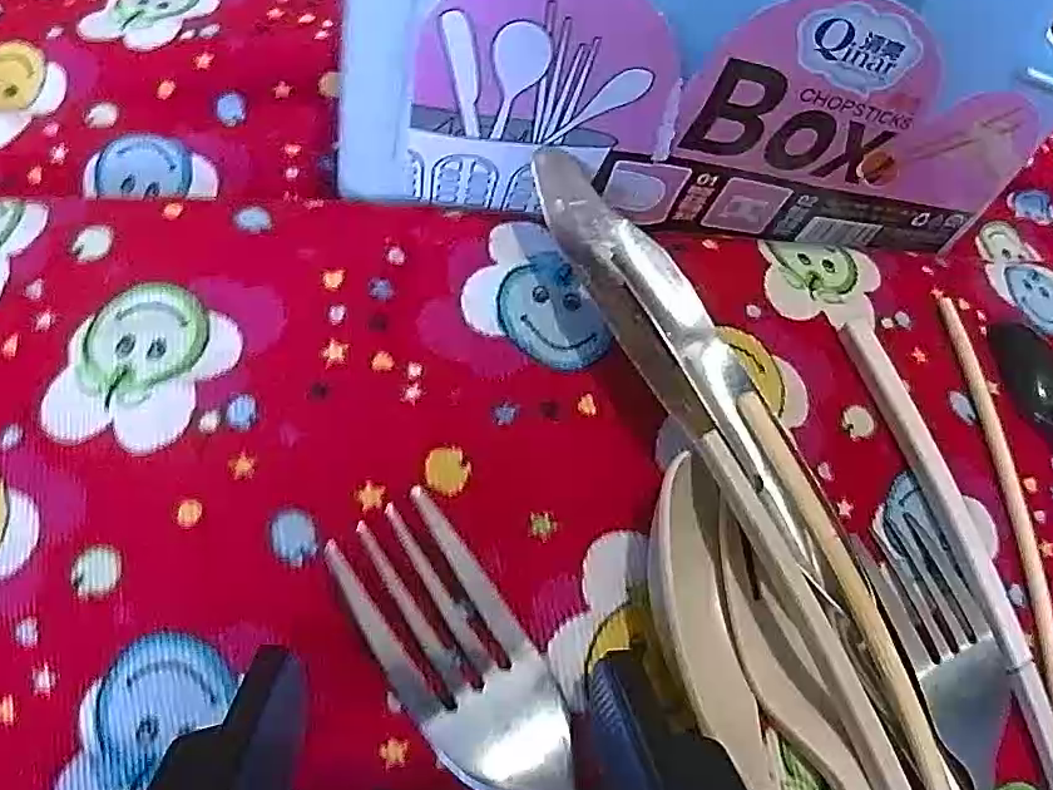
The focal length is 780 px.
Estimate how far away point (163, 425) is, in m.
0.137
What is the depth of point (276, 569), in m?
0.130
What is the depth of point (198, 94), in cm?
18.9
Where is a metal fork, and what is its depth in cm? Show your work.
Pixel: (489, 716)
Edges: (426, 740), (543, 658)
Apparent size = √((543 − 426)² + (740 − 658)²) = 143 px
Physical size ≈ 2.4 cm
Depth = focal length × physical size / apparent size = 780 × 2.4 / 143 = 13.1 cm
